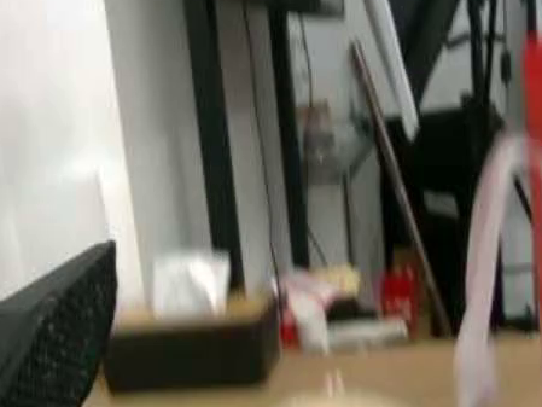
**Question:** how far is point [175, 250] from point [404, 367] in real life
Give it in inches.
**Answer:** 17.3 in.

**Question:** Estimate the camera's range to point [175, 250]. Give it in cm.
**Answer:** 101.8 cm.

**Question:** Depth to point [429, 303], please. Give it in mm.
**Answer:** 2647 mm.

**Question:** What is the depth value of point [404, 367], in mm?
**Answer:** 759 mm.

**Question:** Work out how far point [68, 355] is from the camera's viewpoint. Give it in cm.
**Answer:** 10.5 cm.

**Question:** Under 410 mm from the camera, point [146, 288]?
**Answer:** No.

